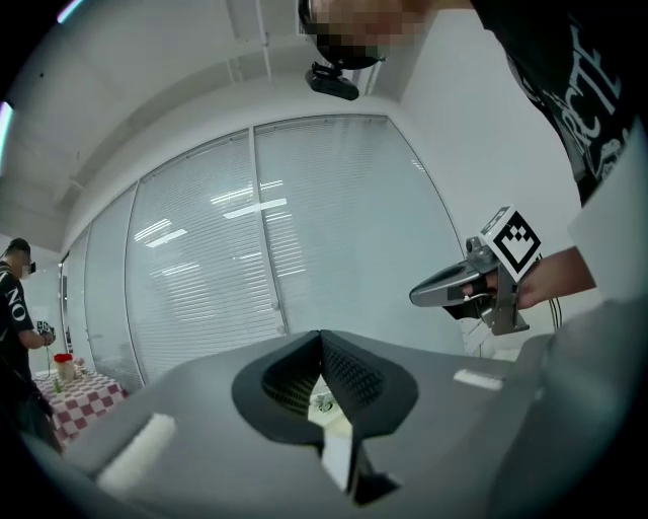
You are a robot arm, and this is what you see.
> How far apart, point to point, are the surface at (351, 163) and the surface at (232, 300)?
98.9 centimetres
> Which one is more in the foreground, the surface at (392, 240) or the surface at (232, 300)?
the surface at (232, 300)
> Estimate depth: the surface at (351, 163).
82.5 centimetres
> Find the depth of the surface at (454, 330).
65.8 centimetres
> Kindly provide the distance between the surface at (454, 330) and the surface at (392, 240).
63.4 centimetres
